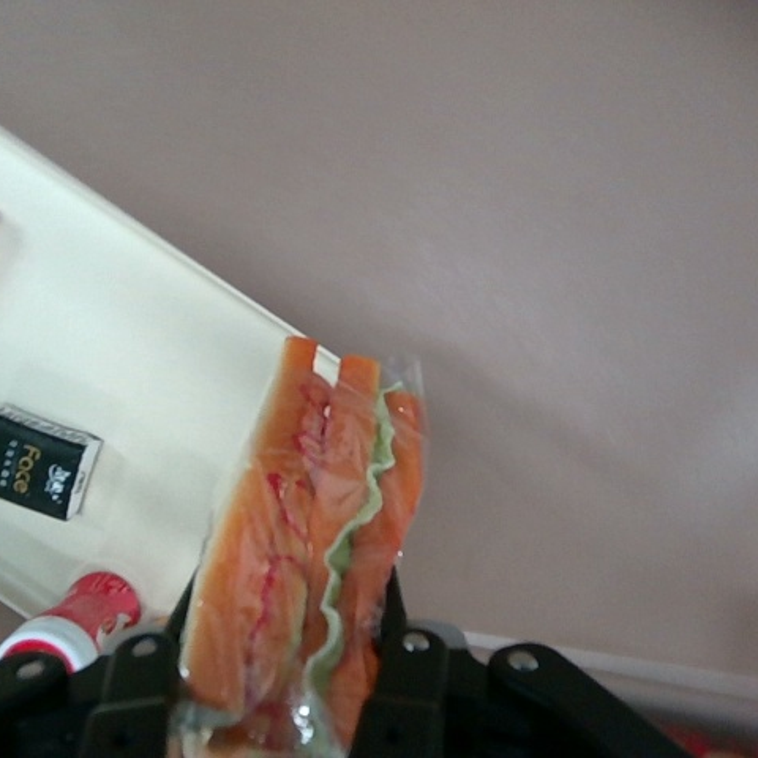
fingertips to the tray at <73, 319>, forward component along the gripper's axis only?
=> approximately 248 mm
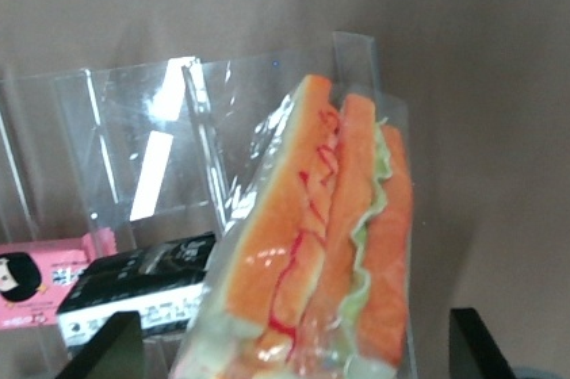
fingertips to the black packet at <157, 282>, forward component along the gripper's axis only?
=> approximately 79 mm
